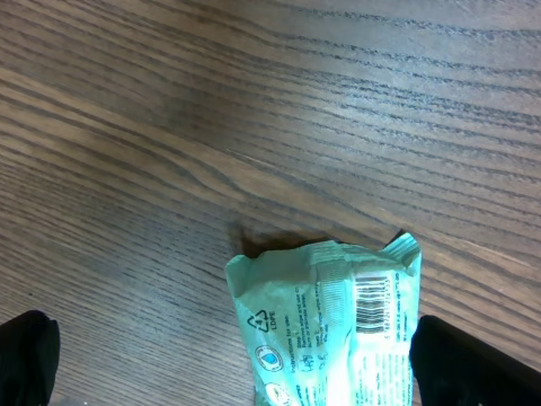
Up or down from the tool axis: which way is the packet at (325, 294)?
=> down
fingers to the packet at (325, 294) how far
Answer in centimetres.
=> 7.1cm
